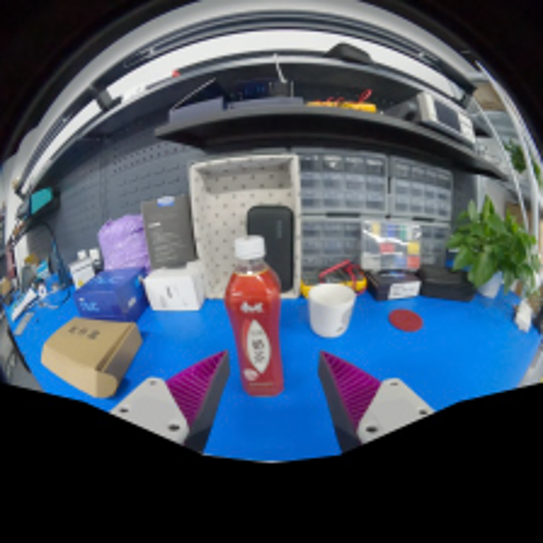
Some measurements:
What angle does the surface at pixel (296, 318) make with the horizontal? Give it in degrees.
0
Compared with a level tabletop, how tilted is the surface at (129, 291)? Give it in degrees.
89
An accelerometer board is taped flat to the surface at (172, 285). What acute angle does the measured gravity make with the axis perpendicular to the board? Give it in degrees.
90
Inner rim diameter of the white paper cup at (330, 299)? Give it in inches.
3.0
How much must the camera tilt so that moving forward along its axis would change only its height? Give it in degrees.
68
